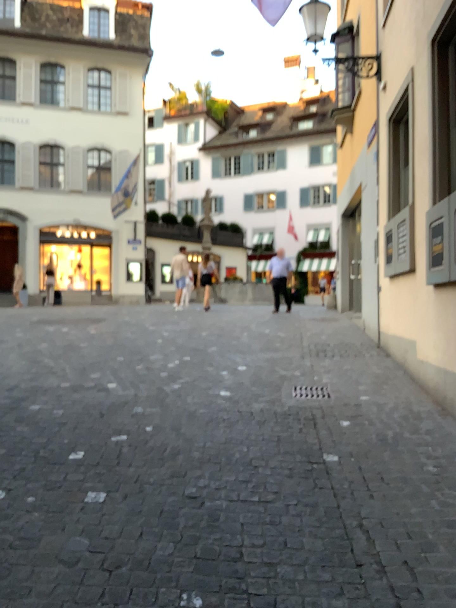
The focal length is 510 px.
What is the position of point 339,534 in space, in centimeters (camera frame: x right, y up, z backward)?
(55, -116, -250)

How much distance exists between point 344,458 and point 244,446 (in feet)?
2.22

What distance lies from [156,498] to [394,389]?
300 centimetres

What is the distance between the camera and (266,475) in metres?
3.12

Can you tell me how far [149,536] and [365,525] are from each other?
108 centimetres

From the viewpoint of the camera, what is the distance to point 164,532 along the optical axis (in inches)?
96.5

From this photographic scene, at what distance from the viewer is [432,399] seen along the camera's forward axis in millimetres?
4676

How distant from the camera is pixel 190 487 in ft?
9.57

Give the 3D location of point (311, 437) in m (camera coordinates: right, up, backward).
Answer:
(0.62, -1.04, -3.80)

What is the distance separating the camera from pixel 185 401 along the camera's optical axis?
4484 mm

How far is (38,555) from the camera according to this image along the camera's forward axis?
2244mm

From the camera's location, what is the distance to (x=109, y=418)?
3.98 meters

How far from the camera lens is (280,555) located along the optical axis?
231cm

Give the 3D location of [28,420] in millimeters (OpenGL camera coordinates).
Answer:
(-1507, -934, -3885)

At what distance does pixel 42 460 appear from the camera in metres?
3.19
